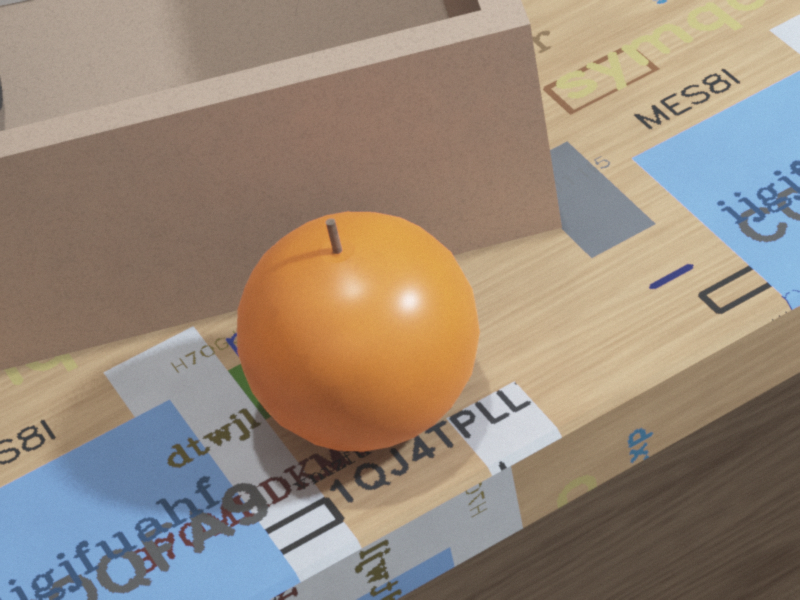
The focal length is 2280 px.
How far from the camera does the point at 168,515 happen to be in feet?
1.986

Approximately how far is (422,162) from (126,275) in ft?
0.293

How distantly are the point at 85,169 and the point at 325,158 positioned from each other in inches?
2.58

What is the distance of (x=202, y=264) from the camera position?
64.3 cm

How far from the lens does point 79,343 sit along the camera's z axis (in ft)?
2.146

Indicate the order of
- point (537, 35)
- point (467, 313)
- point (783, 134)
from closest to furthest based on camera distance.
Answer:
point (467, 313) < point (783, 134) < point (537, 35)

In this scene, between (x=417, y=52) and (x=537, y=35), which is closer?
(x=417, y=52)

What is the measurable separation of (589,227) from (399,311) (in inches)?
4.12

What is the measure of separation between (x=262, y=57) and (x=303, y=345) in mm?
187

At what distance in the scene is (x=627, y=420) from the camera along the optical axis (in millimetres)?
615

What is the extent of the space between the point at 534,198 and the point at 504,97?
3.9 centimetres

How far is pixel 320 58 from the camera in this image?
2.007ft

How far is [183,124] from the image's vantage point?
1.995 feet

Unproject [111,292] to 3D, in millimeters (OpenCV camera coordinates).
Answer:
(-82, -2, 643)

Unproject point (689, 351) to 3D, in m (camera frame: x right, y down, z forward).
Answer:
(0.078, 0.014, 0.617)

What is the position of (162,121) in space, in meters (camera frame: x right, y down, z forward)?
(-0.063, -0.048, 0.606)

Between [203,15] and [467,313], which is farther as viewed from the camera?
[203,15]

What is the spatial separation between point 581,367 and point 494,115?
0.073 metres

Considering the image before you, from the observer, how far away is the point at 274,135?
2.022 feet

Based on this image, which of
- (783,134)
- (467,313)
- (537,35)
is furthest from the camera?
(537,35)

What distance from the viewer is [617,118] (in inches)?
27.15

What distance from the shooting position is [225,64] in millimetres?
735
